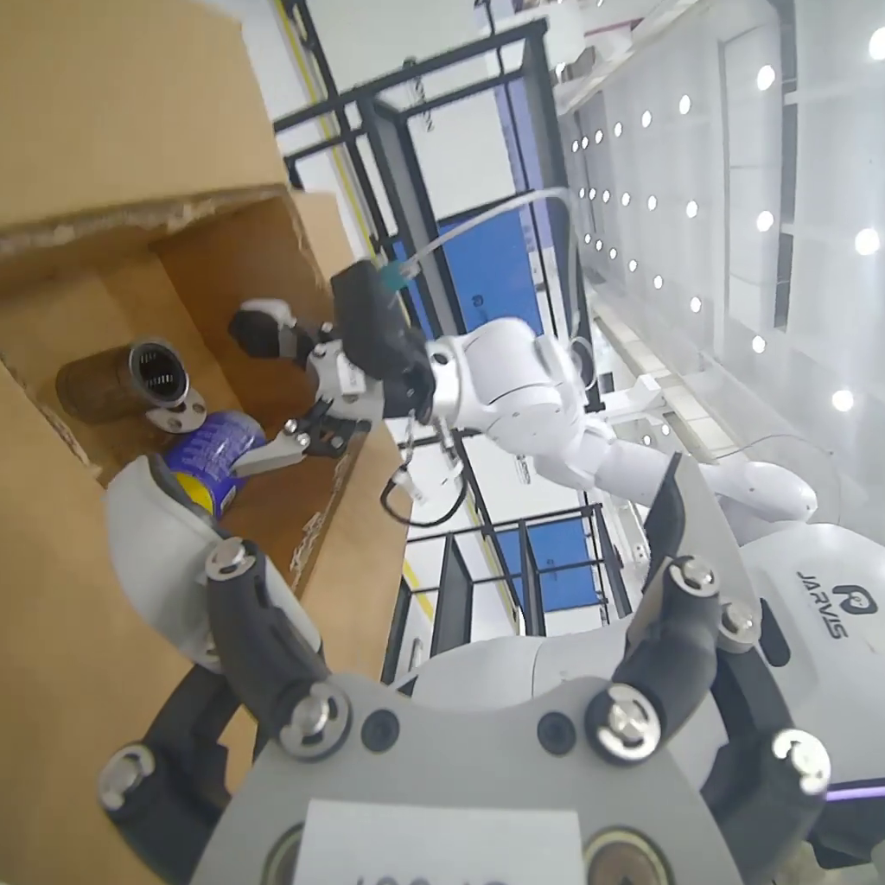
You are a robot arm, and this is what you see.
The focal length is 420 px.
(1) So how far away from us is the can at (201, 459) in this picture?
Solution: The can at (201, 459) sits about 333 millimeters away.
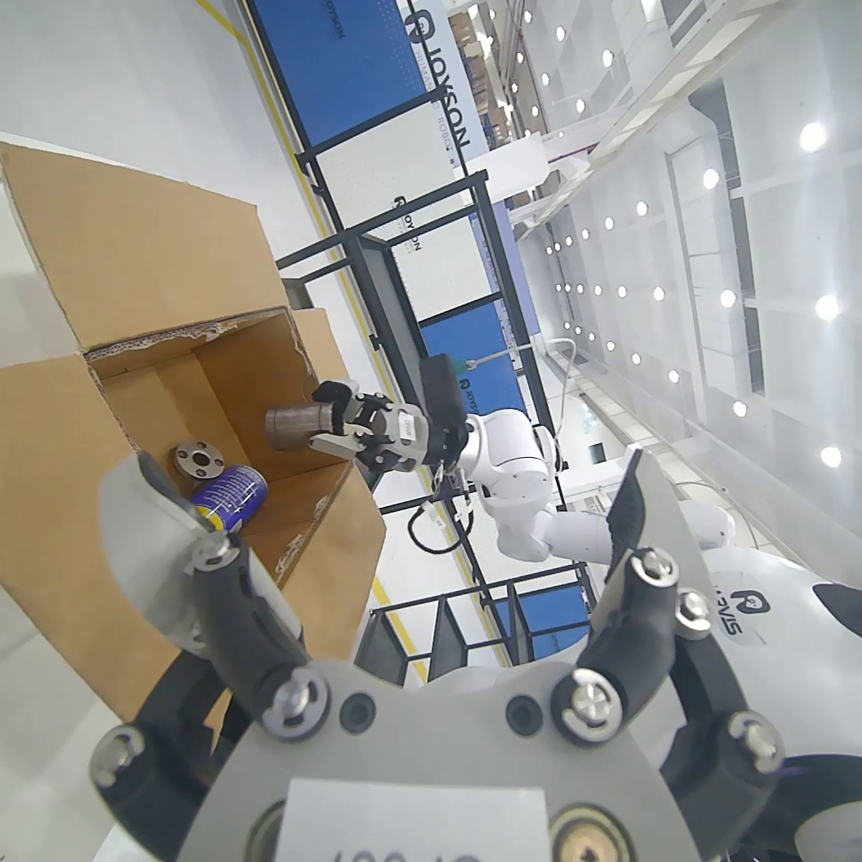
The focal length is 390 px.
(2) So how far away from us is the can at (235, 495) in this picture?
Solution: The can at (235, 495) sits about 451 millimeters away.
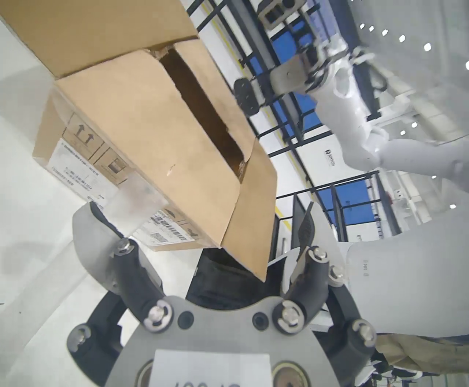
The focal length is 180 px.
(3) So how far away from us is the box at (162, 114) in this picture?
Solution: The box at (162, 114) sits about 198 millimeters away.
